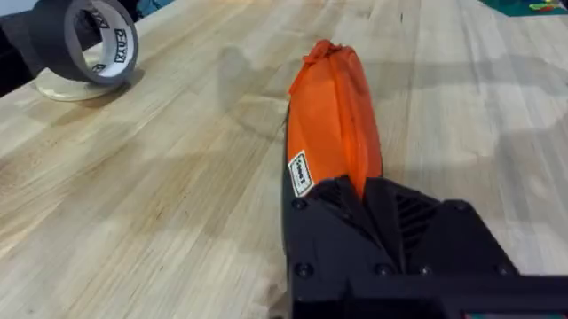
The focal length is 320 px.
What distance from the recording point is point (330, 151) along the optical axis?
0.679 feet

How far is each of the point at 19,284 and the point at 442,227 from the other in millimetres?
269

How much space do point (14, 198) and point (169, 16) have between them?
409mm

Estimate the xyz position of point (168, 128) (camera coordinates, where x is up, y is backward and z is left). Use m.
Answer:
(0.036, -0.347, 0.122)

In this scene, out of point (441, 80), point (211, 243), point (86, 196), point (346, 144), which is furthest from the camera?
point (441, 80)

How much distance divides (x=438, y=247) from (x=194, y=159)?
0.240 meters

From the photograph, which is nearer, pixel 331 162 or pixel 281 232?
pixel 331 162

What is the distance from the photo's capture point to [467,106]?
0.412m

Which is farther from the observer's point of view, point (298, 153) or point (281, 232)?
point (281, 232)

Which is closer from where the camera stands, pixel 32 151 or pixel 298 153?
pixel 298 153

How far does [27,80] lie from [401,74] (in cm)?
130.3

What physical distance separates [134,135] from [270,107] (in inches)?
6.02

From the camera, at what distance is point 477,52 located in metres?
0.528

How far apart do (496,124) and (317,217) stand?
0.346 meters

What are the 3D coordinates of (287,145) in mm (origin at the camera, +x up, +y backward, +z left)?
(13, -244, -5)

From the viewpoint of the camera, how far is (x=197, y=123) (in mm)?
358

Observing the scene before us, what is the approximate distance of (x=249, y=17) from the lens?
0.583 m

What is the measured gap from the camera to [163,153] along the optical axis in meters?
0.320

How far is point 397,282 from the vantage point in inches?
4.13

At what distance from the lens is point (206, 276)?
0.232 m

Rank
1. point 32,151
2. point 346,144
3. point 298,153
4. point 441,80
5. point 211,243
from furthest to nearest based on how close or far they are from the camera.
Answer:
point 441,80 → point 32,151 → point 211,243 → point 298,153 → point 346,144

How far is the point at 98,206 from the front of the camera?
271 millimetres

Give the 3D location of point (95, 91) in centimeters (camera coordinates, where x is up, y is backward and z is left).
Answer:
(8.3, -37.8, 21.7)
